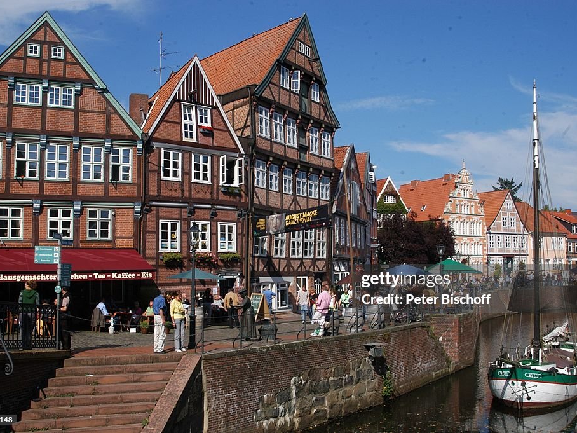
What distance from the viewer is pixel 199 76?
29250 mm

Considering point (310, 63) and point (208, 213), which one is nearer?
point (208, 213)

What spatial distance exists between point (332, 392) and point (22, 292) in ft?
29.8

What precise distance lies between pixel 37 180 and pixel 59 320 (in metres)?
11.6

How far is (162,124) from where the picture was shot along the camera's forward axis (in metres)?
27.8

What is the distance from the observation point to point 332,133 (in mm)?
37937

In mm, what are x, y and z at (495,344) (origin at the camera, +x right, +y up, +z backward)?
(11208, -6920, -36094)

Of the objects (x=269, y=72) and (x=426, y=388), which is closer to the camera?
(x=426, y=388)

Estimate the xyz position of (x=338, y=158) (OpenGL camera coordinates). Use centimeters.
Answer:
(324, 380, -4331)

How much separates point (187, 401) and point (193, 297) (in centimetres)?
377

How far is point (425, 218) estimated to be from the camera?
74000 millimetres

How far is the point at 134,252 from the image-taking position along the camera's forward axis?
86.5 ft

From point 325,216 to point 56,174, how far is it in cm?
1054

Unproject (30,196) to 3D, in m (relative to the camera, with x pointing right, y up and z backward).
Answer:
(-9.81, 0.77, -25.30)

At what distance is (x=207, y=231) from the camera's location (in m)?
28.7

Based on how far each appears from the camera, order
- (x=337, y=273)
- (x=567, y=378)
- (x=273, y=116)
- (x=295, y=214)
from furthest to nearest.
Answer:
(x=337, y=273) → (x=273, y=116) → (x=295, y=214) → (x=567, y=378)

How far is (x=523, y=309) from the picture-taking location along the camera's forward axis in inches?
1857

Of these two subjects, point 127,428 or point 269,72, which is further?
point 269,72

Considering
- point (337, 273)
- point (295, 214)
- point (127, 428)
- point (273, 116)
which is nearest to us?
point (127, 428)

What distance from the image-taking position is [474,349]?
2995 cm

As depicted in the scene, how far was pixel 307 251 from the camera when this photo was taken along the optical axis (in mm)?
35406

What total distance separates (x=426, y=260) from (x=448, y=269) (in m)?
30.5

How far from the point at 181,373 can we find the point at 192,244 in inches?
202
